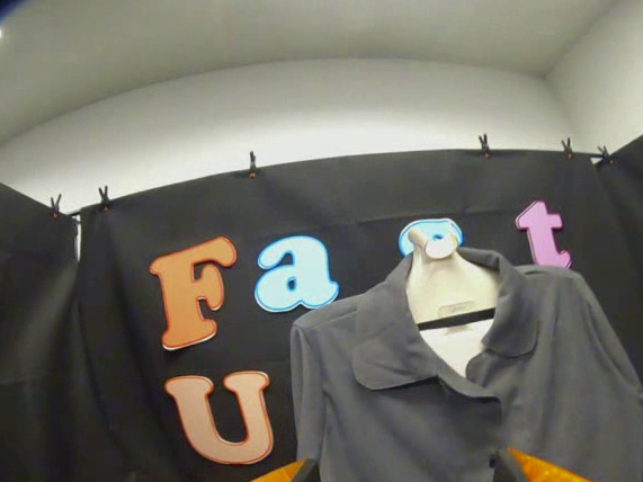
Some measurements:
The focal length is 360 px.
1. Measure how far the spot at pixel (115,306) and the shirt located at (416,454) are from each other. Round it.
1.10 m
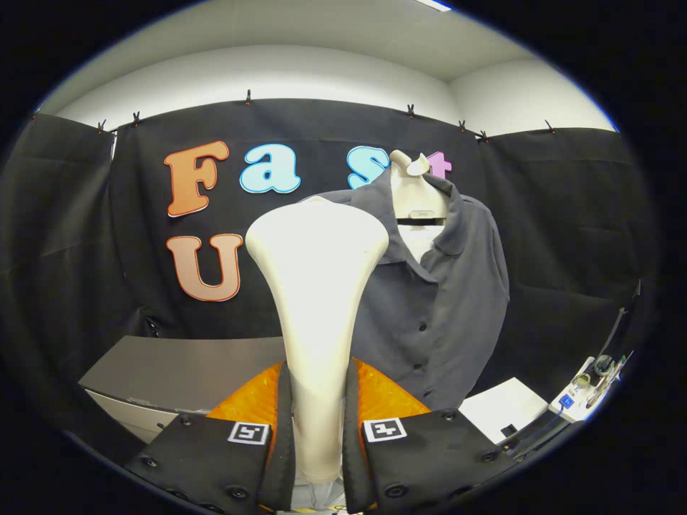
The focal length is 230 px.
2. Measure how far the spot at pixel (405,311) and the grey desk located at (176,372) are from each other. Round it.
0.54 m
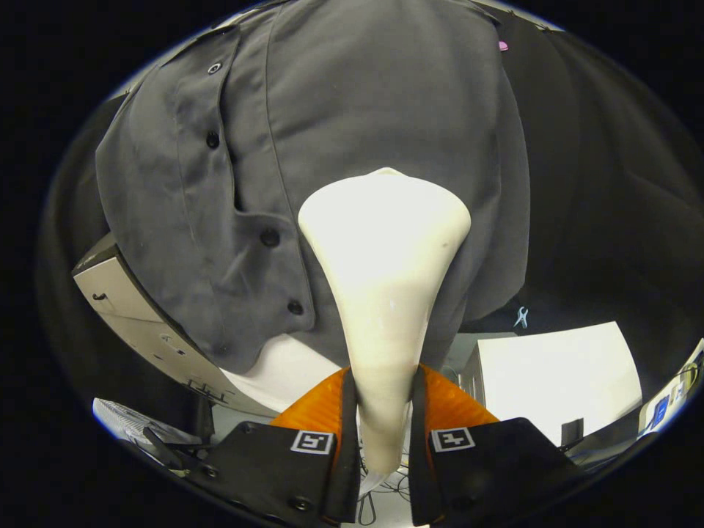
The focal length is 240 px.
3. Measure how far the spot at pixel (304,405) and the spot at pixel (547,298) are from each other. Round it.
1.38 m
